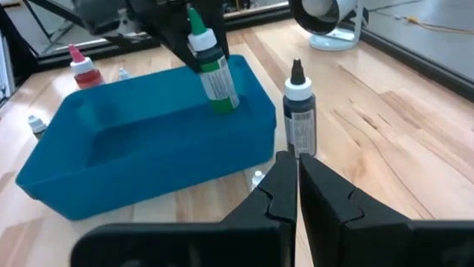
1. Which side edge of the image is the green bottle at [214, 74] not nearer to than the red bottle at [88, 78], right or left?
left
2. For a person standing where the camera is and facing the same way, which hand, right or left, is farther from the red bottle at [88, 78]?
right
